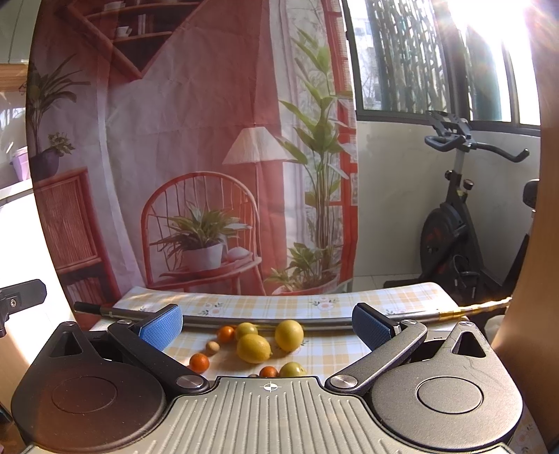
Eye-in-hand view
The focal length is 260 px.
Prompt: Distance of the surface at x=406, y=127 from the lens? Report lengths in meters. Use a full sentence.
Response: The z-distance from the camera to the surface at x=406, y=127 is 1.261 meters.

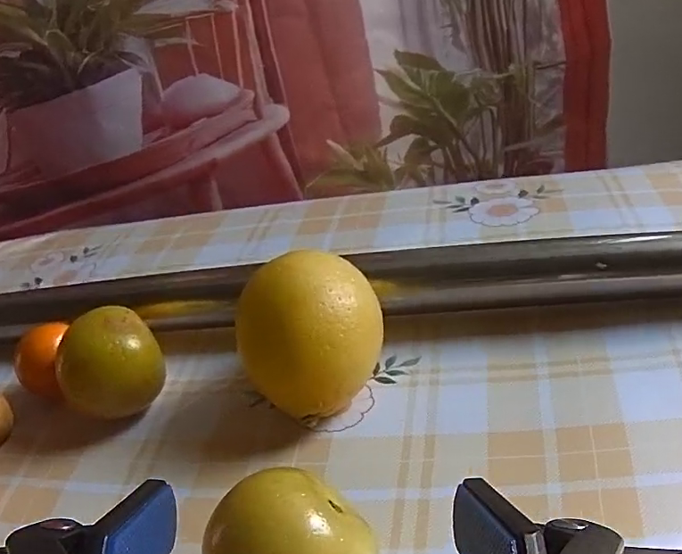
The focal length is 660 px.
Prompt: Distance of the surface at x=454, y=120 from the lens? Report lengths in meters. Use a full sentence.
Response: The z-distance from the camera to the surface at x=454, y=120 is 0.818 meters.

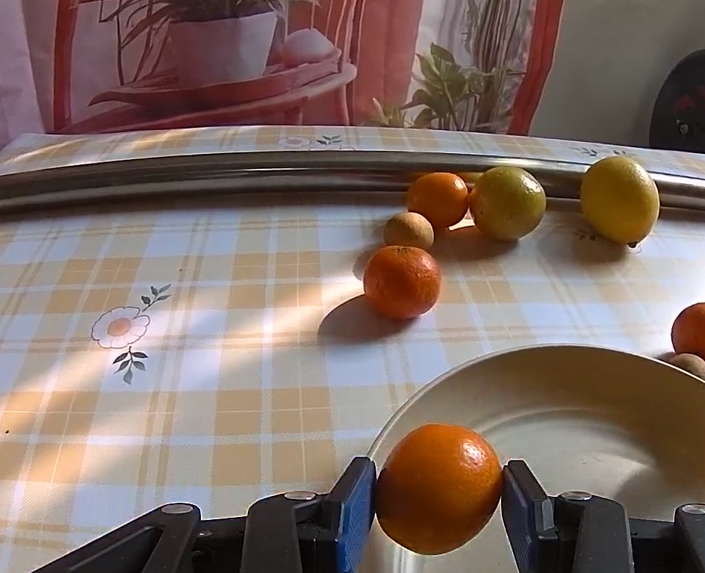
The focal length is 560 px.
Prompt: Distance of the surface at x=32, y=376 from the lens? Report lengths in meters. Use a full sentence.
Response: The z-distance from the camera to the surface at x=32, y=376 is 0.235 meters.

